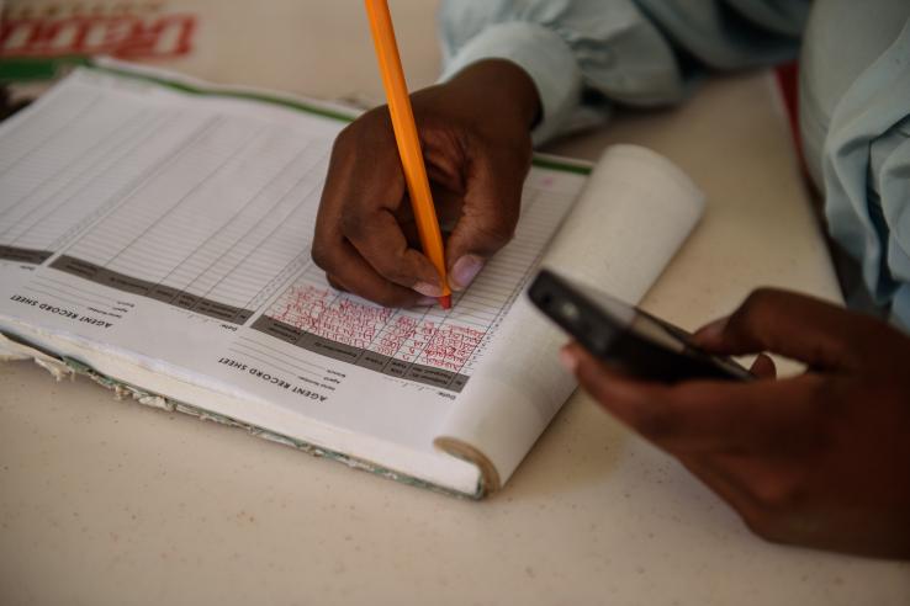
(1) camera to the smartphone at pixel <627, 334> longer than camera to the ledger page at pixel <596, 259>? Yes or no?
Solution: no
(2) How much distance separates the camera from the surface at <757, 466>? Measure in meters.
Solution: 0.525 meters from the camera.
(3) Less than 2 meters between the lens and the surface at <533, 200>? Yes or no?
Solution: yes
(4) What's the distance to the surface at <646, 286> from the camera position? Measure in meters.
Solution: That's 0.708 meters.
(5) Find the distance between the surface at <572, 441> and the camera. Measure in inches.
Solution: 24.9 inches from the camera.
